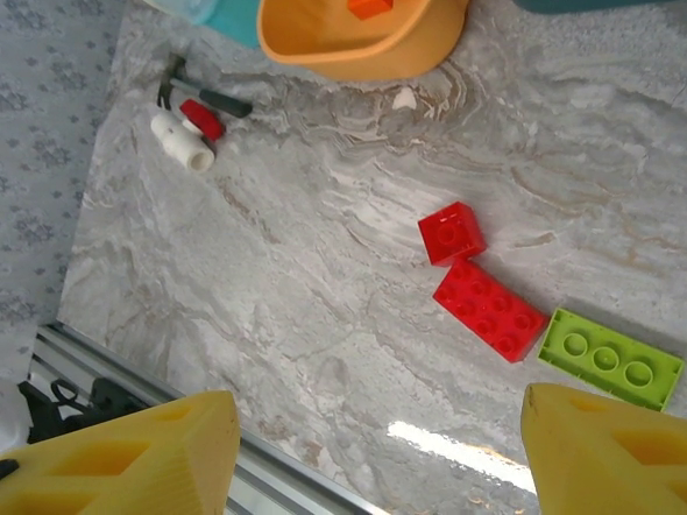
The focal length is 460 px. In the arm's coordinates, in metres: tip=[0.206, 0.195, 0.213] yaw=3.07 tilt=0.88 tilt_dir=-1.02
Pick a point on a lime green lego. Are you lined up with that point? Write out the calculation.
Lime green lego: at (641, 374)
Going straight down, the gripper lands at: (581, 364)
Error right in the image ≈ 0.027 m
Error up in the image ≈ -0.005 m
Image right, in the arm's axes = (cos(yaw), sin(yaw)) = (cos(3.07), sin(3.07)) = (-0.997, 0.072)
Image up, in the arm's axes = (-sin(yaw), cos(yaw)) = (-0.072, -0.997)
Move = error right × image right + error up × image up = 0.027 × (-0.997, 0.072) + (-0.005) × (-0.072, -0.997) = (-0.027, 0.007) m
Goal = tip + move = (0.206, 0.195) + (-0.027, 0.007) = (0.179, 0.202) m
Distance to move = √((-0.027)² + 0.007²) = 0.028 m
Lined up (within 0.02 m)? 0.028 ≥ 0.02, so no
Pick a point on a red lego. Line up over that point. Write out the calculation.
Red lego: at (477, 300)
Going straight down, the gripper lands at: (581, 364)
Error right in the image ≈ -0.052 m
Error up in the image ≈ 0.037 m
Image right, in the arm's axes = (cos(yaw), sin(yaw)) = (cos(3.07), sin(3.07)) = (-0.997, 0.072)
Image up, in the arm's axes = (-sin(yaw), cos(yaw)) = (-0.072, -0.997)
Move = error right × image right + error up × image up = -0.052 × (-0.997, 0.072) + 0.037 × (-0.072, -0.997) = (0.049, -0.041) m
Goal = tip + move = (0.206, 0.195) + (0.049, -0.041) = (0.255, 0.154) m
Distance to move = √(0.049² + (-0.041)²) = 0.064 m
Lined up already (within 0.02 m)? 0.064 ≥ 0.02, so no
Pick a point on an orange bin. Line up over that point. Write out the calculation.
Orange bin: at (309, 30)
Going straight down, the gripper lands at: (581, 364)
Error right in the image ≈ -0.186 m
Error up in the image ≈ 0.281 m
Image right, in the arm's axes = (cos(yaw), sin(yaw)) = (cos(3.07), sin(3.07)) = (-0.997, 0.072)
Image up, in the arm's axes = (-sin(yaw), cos(yaw)) = (-0.072, -0.997)
Move = error right × image right + error up × image up = -0.186 × (-0.997, 0.072) + 0.281 × (-0.072, -0.997) = (0.165, -0.294) m
Goal = tip + move = (0.206, 0.195) + (0.165, -0.294) = (0.371, -0.099) m
Distance to move = √(0.165² + (-0.294)²) = 0.337 m
Lined up already (within 0.02 m)? 0.337 ≥ 0.02, so no
